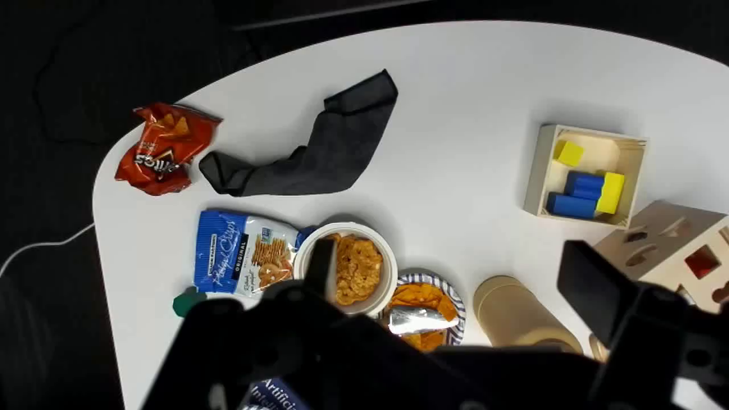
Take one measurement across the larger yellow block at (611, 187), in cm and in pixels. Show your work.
True size ≈ 6.1 cm
Endpoints: (605, 213), (615, 173)
Size in pixels = √((615 − 605)² + (213 − 173)²) = 41 px
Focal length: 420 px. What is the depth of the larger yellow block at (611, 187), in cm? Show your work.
Depth = focal length × true size / size in pixels = 420 × 6.1 / 41 = 62.5 cm
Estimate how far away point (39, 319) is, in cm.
154.1
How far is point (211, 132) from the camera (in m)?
0.662
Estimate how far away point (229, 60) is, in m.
1.370
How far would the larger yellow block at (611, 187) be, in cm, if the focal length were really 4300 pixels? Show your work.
Depth = focal length × true size / size in pixels = 4300 × 6.1 / 41 = 639.8 cm
